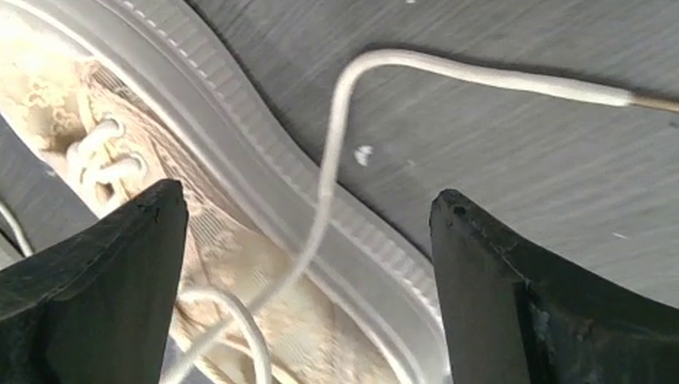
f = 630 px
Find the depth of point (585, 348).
Roughly 6.9 cm.
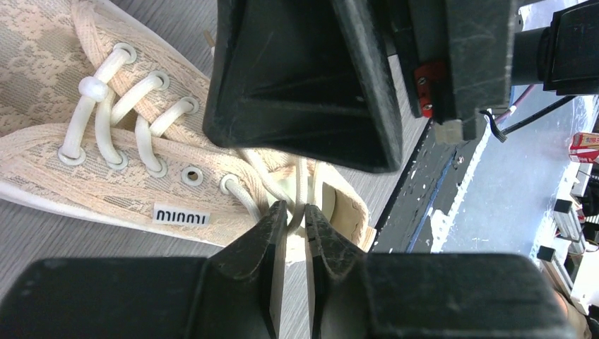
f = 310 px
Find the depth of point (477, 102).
Roughly 6.6 cm.
